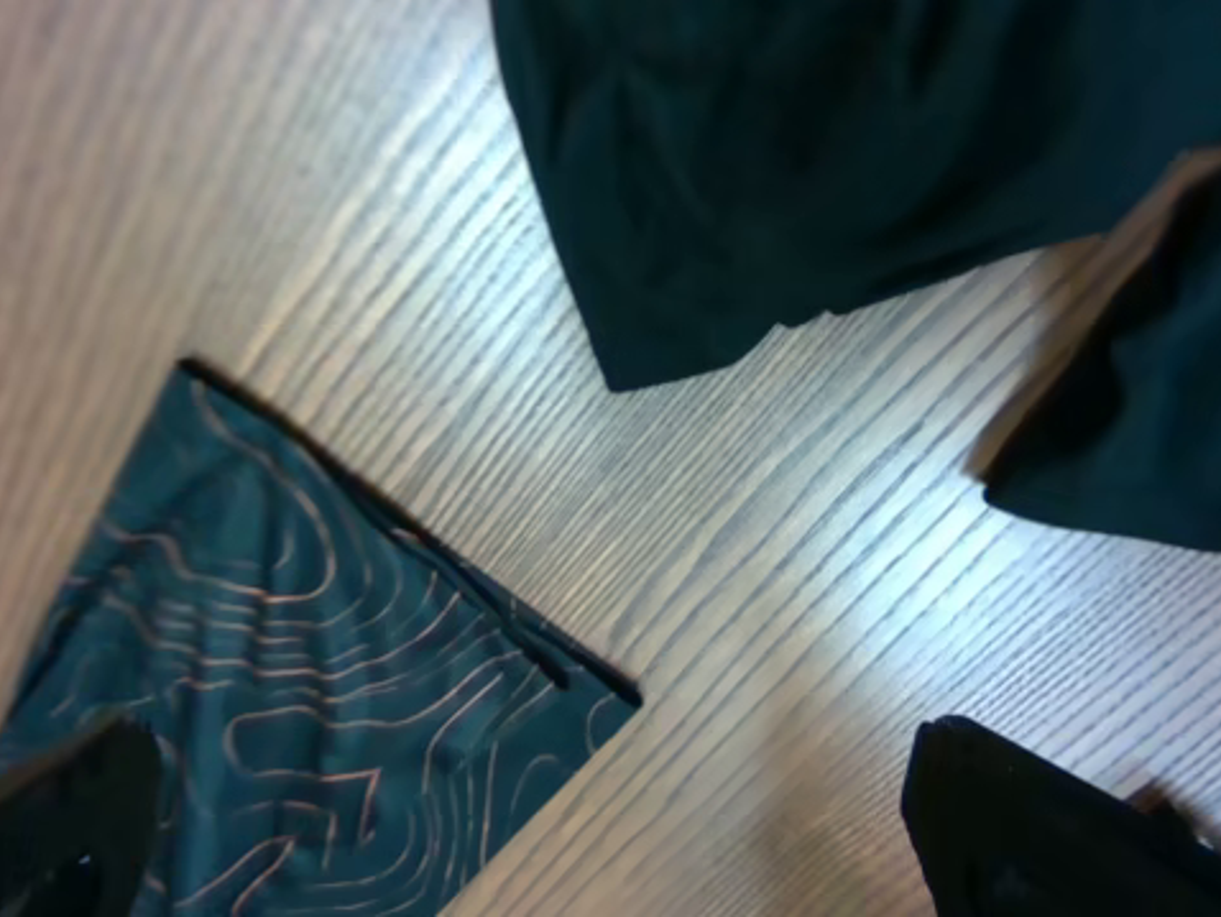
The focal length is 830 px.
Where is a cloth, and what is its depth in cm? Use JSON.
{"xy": [371, 708], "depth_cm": 33.1}
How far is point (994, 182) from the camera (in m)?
0.202
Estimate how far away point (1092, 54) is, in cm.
19.5
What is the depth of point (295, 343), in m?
0.287
